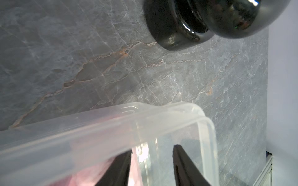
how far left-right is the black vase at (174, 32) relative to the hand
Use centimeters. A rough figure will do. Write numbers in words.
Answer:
Right by three centimetres
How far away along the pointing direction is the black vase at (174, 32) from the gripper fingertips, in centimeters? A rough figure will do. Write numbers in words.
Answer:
Seven centimetres
